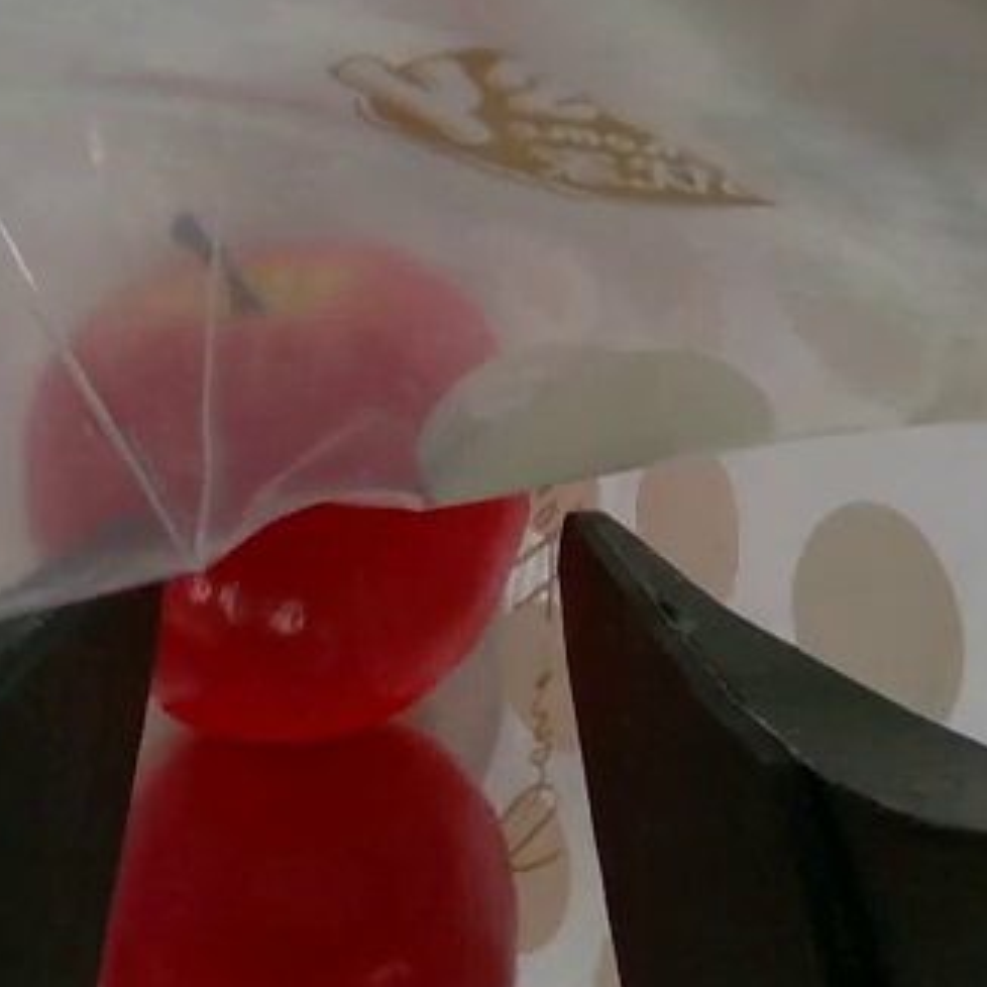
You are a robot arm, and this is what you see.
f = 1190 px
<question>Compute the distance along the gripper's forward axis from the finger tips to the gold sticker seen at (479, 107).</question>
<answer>Only counting the approach direction, the gold sticker seen at (479, 107) is forward of the fingertip plane by 9.3cm.</answer>
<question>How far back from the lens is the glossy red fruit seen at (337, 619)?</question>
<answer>The estimated depth of the glossy red fruit seen at (337, 619) from the camera is 14.7cm.</answer>
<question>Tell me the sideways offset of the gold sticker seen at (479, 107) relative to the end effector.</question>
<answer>To line the gripper up with the gold sticker seen at (479, 107), it needs to move 2.1cm right.</answer>
